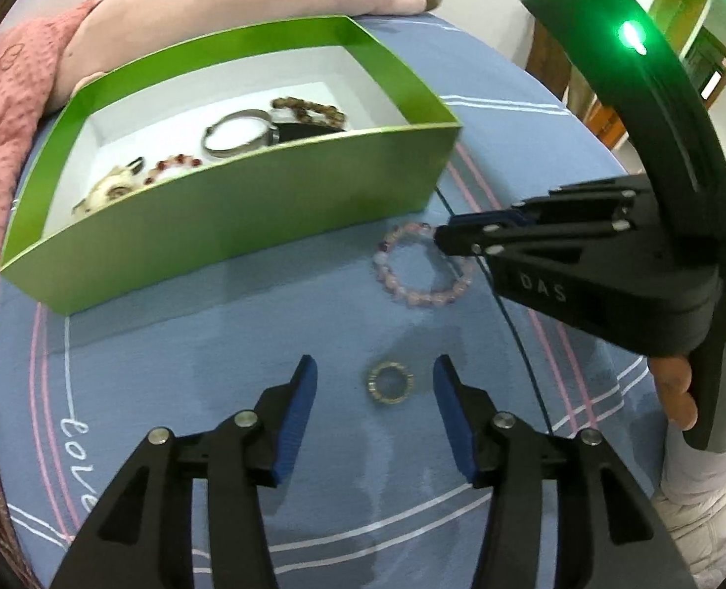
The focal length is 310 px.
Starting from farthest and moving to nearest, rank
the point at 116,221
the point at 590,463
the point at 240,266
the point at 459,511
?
the point at 240,266
the point at 459,511
the point at 116,221
the point at 590,463

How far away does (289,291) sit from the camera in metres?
0.164

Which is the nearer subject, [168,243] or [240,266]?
[168,243]

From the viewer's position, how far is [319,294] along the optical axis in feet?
0.542

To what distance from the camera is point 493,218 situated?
0.136 metres

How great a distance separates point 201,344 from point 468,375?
0.146 meters

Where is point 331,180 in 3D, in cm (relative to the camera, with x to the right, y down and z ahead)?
(-1.6, -5.5, 14.1)

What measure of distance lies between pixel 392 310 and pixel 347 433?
0.230 ft

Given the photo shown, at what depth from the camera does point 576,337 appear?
0.170 meters

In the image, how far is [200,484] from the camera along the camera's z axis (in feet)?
0.380

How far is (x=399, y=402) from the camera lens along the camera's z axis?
0.147 metres

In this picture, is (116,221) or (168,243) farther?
(168,243)

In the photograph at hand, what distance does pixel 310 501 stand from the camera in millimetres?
121

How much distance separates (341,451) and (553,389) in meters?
0.132

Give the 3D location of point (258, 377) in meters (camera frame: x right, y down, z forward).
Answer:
(-0.053, 0.042, 0.144)

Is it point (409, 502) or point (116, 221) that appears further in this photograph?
point (409, 502)

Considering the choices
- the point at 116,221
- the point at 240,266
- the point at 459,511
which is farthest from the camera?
the point at 240,266

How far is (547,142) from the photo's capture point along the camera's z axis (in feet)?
0.871

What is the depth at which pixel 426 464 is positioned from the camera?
0.135m

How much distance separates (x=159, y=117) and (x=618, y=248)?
0.347 metres

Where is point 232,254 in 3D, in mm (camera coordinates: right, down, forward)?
(-76, -23, 164)

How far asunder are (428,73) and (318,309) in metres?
0.319

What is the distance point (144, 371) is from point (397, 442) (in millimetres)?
142
